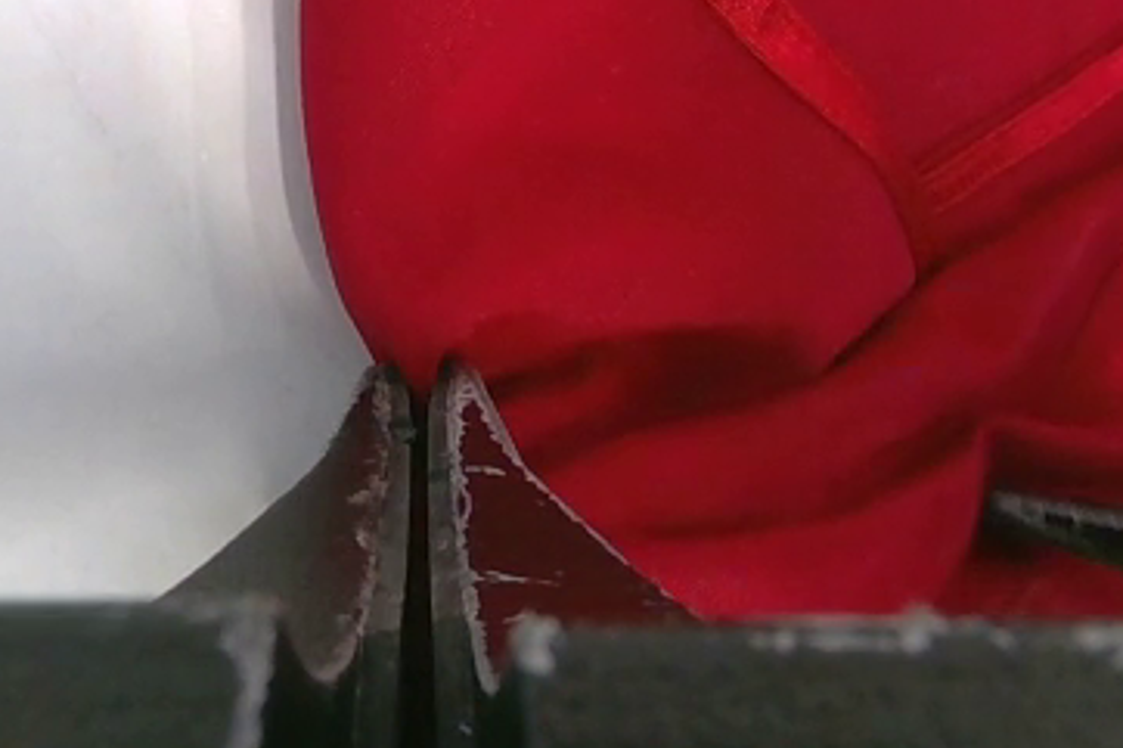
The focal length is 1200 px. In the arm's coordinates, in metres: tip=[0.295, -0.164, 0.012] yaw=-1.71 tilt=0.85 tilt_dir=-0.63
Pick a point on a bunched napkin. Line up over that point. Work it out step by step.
Bunched napkin: at (674, 57)
Going straight down, the gripper lands at: (418, 373)
Offset right in the image ≈ 0.029 m
Offset up in the image ≈ 0.039 m
Image right, in the arm's axes = (cos(yaw), sin(yaw)) = (cos(-1.71), sin(-1.71)) = (-0.139, -0.990)
Image up, in the arm's axes = (-sin(yaw), cos(yaw)) = (0.990, -0.139)
Move = offset right × image right + offset up × image up = 0.029 × (-0.139, -0.990) + 0.039 × (0.990, -0.139) = (0.035, -0.034) m
New position = tip + move = (0.295, -0.164) + (0.035, -0.034) = (0.330, -0.198) m
Length of the move = √(0.035² + (-0.034)²) = 0.049 m
Lined up before moving (within 0.02 m)? 0.049 ≥ 0.02, so no
